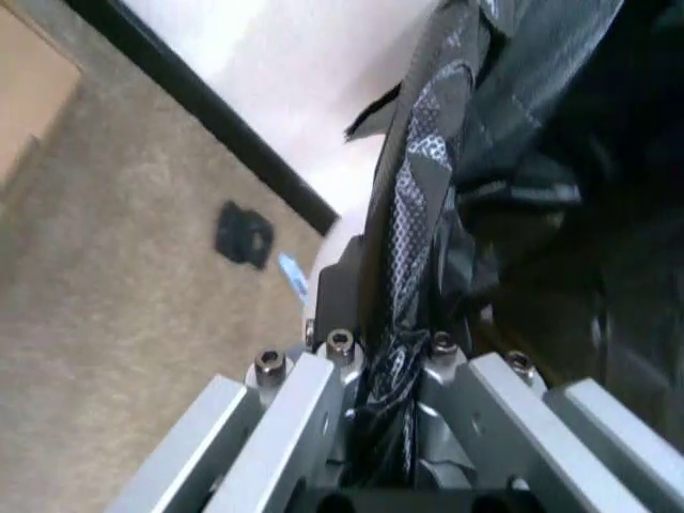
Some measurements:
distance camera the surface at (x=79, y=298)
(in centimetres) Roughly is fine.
33 centimetres
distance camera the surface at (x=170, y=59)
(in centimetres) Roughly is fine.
42 centimetres
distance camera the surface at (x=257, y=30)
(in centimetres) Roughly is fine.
37 centimetres
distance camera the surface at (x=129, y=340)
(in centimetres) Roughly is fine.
36 centimetres
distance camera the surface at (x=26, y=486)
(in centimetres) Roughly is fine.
28 centimetres
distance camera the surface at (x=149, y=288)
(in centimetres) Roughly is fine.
39 centimetres
